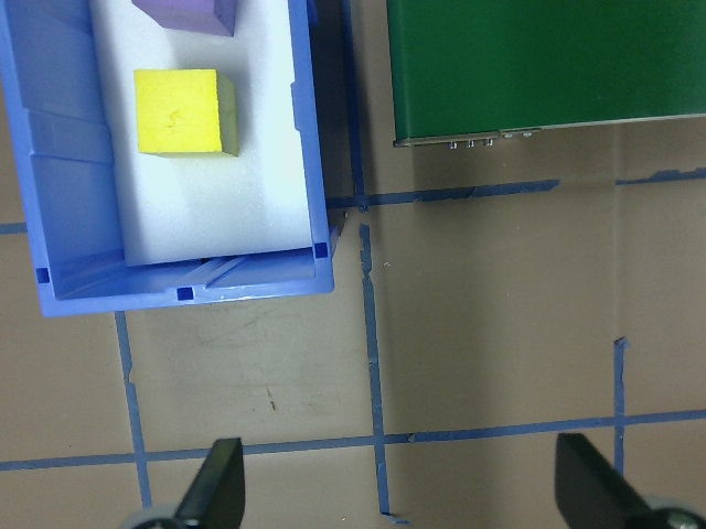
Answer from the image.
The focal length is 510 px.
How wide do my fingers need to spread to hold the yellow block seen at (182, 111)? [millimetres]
About 77 mm, judging by the image.
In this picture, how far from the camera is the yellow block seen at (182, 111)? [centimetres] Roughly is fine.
Looks like 38 cm.
